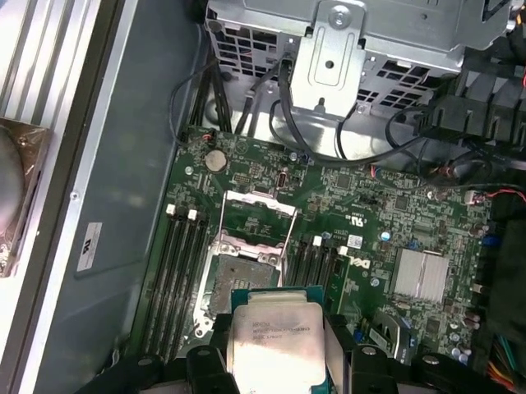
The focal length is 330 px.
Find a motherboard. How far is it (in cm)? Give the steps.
Position in the image: (255, 217)
Opposite edges: (155, 236), (469, 307)
Size in the image = sqrt((469 - 155)^2 + (307 - 236)^2) = 322 px
True size: about 30.1 cm
Depth = focal length * true size / size in the image = 330 * 30.1 / 322 = 30.8 cm
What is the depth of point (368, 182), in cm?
31.0
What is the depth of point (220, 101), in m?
0.326
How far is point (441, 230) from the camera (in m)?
0.304
